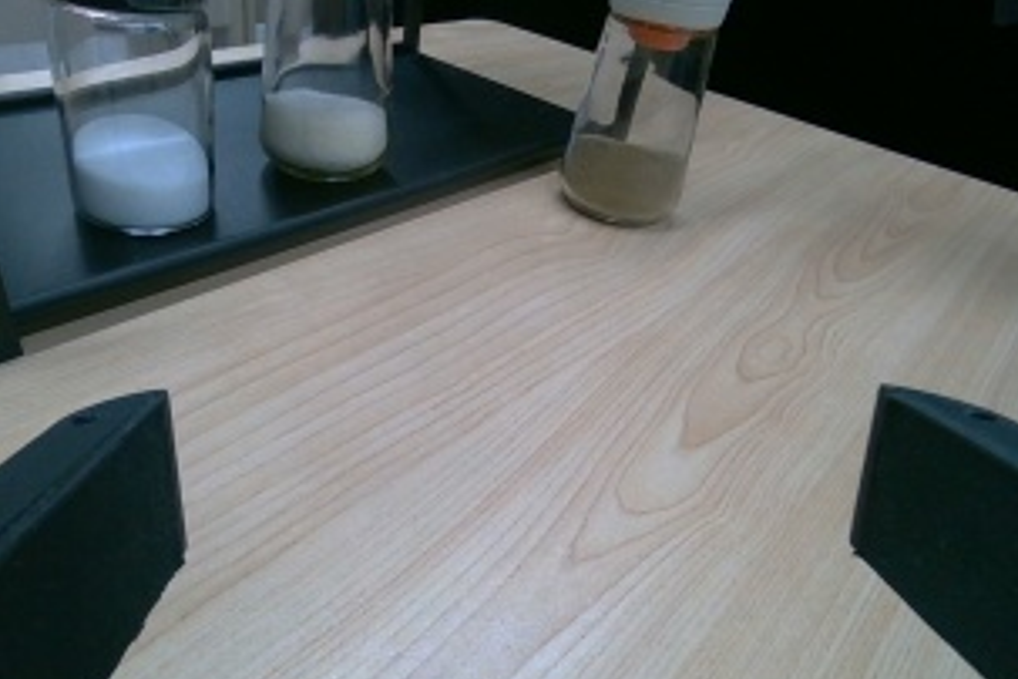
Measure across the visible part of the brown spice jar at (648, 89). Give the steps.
True span ~ 5.5 cm
Opposite edges: (592, 75), (699, 103)
Span in pixels = sqrt((699 - 592)**2 + (103 - 75)**2) = 111 px
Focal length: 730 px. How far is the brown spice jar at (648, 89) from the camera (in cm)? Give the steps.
Distance = focal length * true span / span in pixels = 730 * 5.5 / 111 = 36.2 cm
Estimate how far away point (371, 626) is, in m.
0.175
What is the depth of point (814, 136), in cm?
57.7
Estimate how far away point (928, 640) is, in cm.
19.7
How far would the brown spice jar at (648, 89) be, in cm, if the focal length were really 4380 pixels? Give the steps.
Distance = focal length * true span / span in pixels = 4380 * 5.5 / 111 = 217.0 cm
